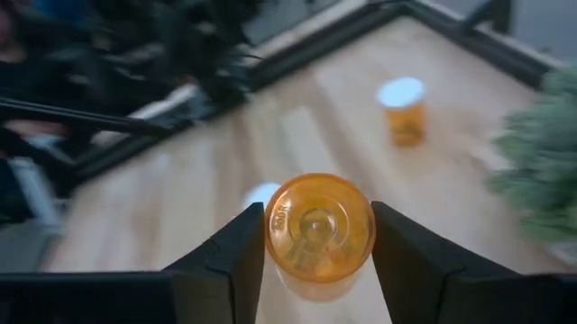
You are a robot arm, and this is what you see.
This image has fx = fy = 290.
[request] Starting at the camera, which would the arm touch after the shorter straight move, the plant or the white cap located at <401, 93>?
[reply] the plant
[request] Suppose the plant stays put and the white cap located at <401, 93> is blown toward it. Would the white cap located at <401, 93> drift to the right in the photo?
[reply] yes
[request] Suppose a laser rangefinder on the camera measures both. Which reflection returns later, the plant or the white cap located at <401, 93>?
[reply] the white cap
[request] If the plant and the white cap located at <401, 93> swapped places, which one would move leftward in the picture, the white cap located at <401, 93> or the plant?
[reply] the plant
